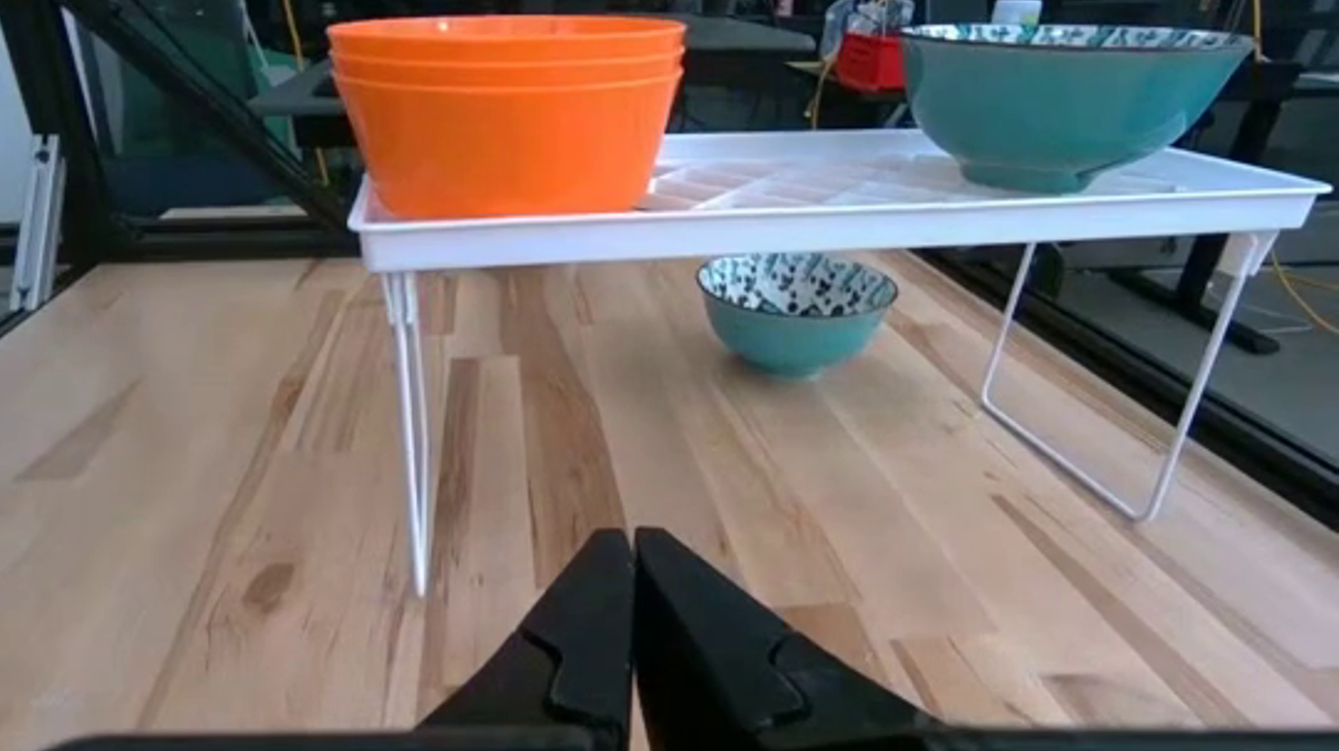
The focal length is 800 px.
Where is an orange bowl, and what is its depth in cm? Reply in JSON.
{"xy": [531, 149], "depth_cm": 26.5}
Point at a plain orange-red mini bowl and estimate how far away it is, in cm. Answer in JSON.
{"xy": [576, 73], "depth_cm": 25.4}
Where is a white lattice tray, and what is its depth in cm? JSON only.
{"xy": [740, 177], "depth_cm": 34.7}
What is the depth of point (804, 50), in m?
1.12
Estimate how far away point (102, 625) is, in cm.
31.3
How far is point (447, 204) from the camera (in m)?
0.28
